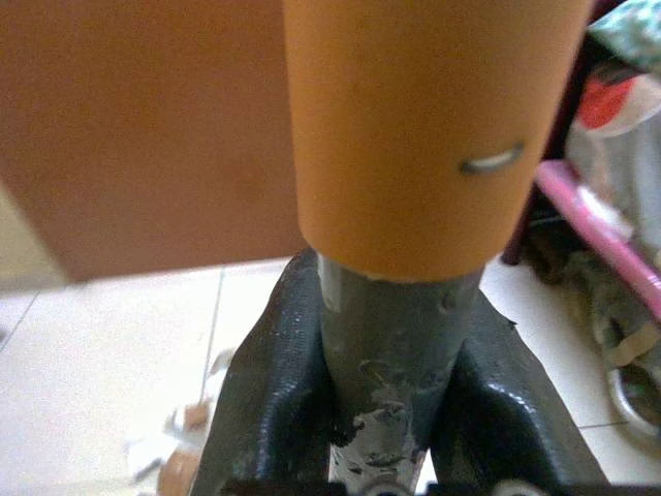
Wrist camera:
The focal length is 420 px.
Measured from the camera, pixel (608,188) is 0.769 m away.
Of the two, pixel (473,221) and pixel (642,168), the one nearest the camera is pixel (473,221).
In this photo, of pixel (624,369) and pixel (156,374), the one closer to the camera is pixel (624,369).
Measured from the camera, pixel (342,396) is 0.064 m away.
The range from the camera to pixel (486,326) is 0.067 m.
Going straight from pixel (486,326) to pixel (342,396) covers 0.025 m.
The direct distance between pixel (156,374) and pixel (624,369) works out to 0.997 m.
